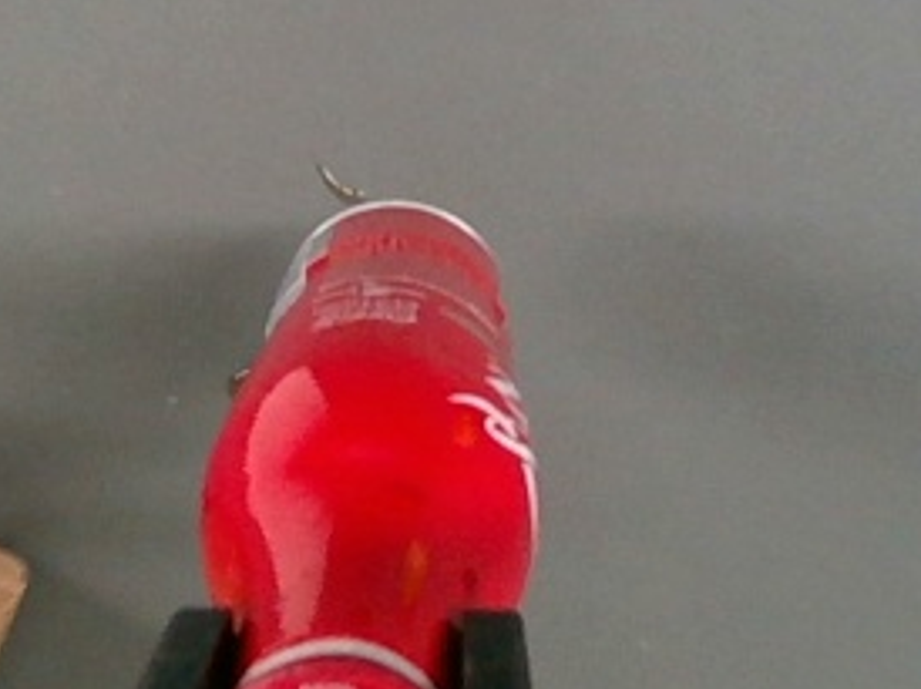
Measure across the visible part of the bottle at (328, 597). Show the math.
Physical span ≈ 4.0 cm
Endpoints: (215, 595), (520, 601)
Span in pixels = √((520 − 215)² + (601 − 595)²) = 305 px
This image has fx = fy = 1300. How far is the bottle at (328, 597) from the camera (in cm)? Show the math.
Distance = focal length × physical span ÷ span in pixels = 1300 × 4.0 ÷ 305 = 17.0 cm
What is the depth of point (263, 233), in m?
0.424
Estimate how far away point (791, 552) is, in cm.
45.3
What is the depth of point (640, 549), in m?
0.454
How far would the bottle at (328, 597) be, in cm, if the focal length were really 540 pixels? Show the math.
Distance = focal length × physical span ÷ span in pixels = 540 × 4.0 ÷ 305 = 7.1 cm
